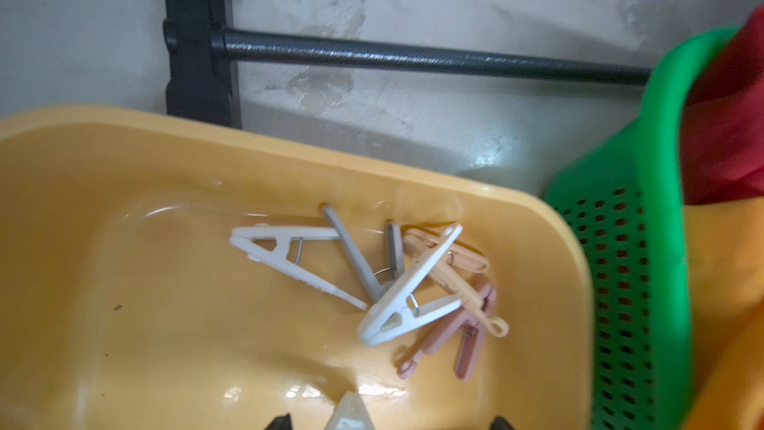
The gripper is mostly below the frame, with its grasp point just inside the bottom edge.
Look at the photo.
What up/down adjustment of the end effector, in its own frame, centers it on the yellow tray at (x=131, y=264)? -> Move 2.4 centimetres up.
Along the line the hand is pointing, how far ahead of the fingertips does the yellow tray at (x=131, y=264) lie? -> 4.8 centimetres from the fingertips.
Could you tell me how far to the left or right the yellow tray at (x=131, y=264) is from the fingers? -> Best guess: 11.7 centimetres to the left.
